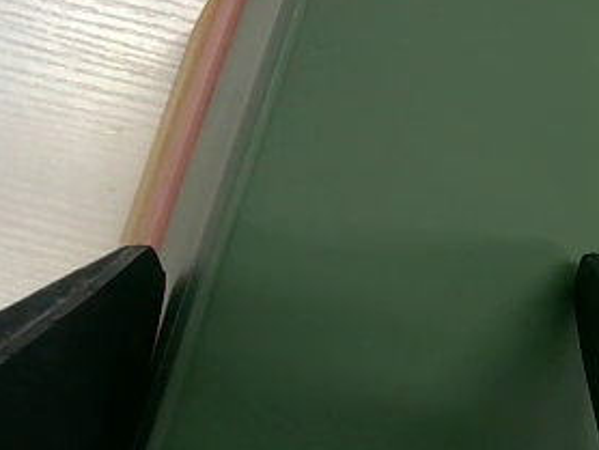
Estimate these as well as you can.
(1) what is distance of the spot at pixel column 427, row 218 to the camera
Measure in inches. Reply in plain English.
Solution: Along the camera's viewing axis, the spot at pixel column 427, row 218 is 5.4 inches out.
(2) If I'm looking through this camera, how far away is the spot at pixel column 261, row 158? Measure in inches. Reply in plain English.
Solution: The distance between the camera and the spot at pixel column 261, row 158 comes out to 5.2 inches.
(3) Estimate the camera's range to the spot at pixel column 500, row 7. Measure in inches. Reply in plain English.
Solution: The z-distance from the camera to the spot at pixel column 500, row 7 is 5.5 inches.
(4) For this image, determine the depth of the spot at pixel column 425, row 390. Measure in inches. Reply in plain English.
Solution: The camera sees the spot at pixel column 425, row 390 at a depth of 5.4 inches.
